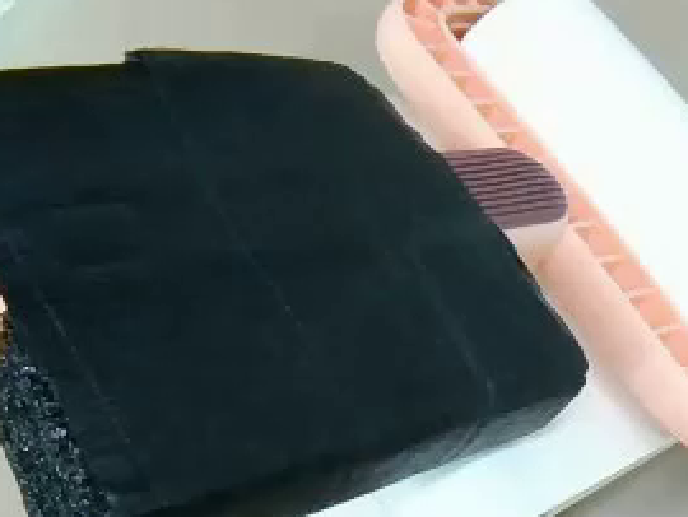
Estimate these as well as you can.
Question: The roller at pixel x=643, y=189 closer than point x=429, y=436? (Y/N)
Answer: N.

Question: How far does point x=143, y=44 lie from the point of view of this shot? Give it in metres.
Answer: About 0.320m.

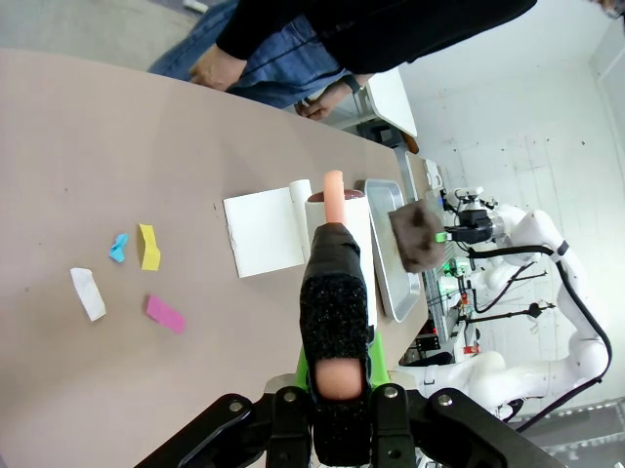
Question: Point x=452, y=286 closer than the lint roller at pixel x=337, y=293? (Y/N)
Answer: N.

Question: How far does point x=394, y=262 lie from the point of view of this shot? Give it in metres.
Answer: About 0.933m.

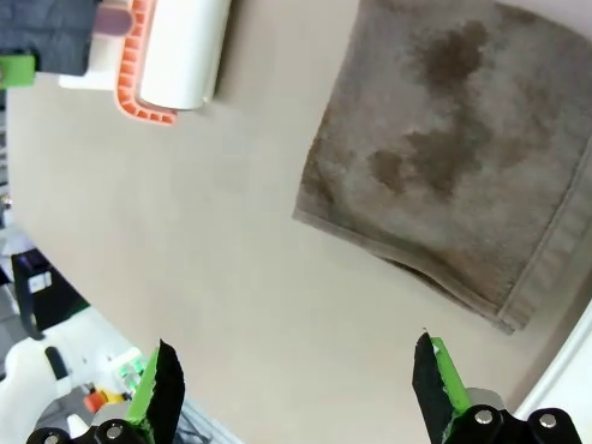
Question: How far does the cloth at pixel x=460, y=154 lie from the point of view of this shot? Give it in metres.
Answer: About 0.225m.

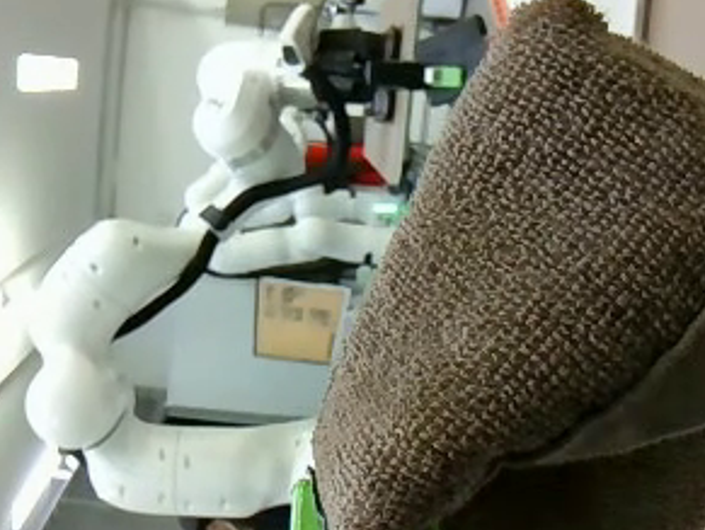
Question: How far does the cloth at pixel x=575, y=298 lie from the point of view of this shot? Give it in metres.
Answer: About 0.105m.

